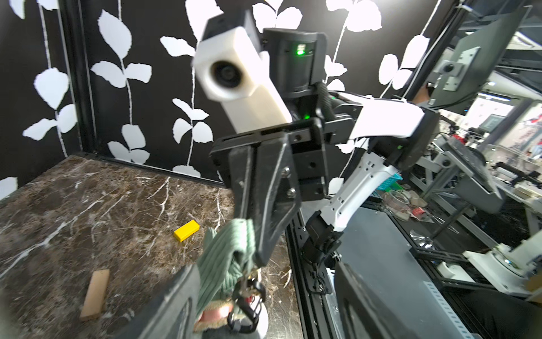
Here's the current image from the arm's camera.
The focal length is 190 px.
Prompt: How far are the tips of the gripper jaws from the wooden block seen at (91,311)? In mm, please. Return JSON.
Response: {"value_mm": 418}

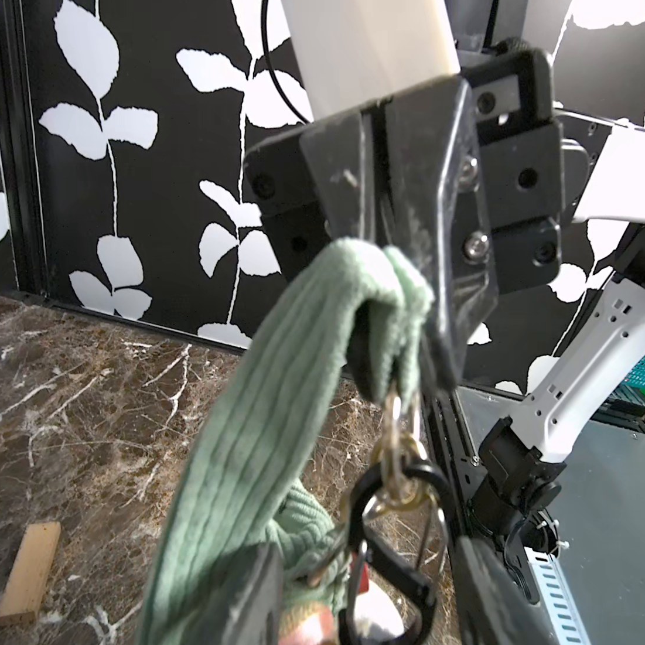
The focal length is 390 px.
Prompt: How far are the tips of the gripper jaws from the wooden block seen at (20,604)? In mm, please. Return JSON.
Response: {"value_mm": 387}

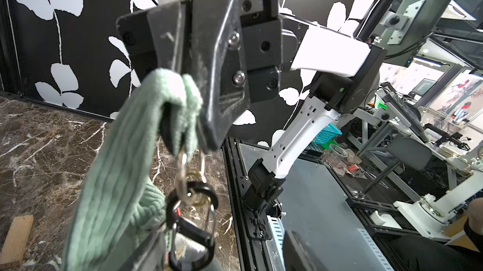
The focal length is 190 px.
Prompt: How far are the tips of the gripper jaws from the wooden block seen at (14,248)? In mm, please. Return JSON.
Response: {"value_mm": 411}

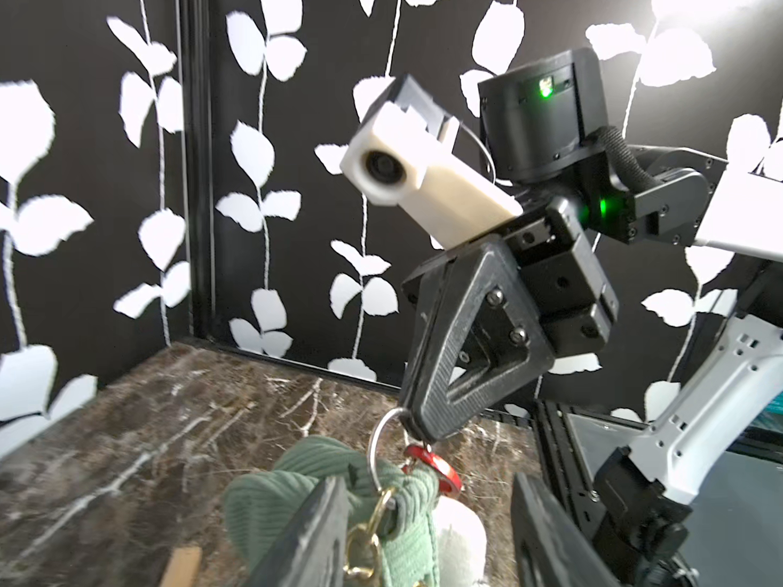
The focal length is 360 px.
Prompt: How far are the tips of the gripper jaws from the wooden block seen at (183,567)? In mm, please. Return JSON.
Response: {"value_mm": 422}

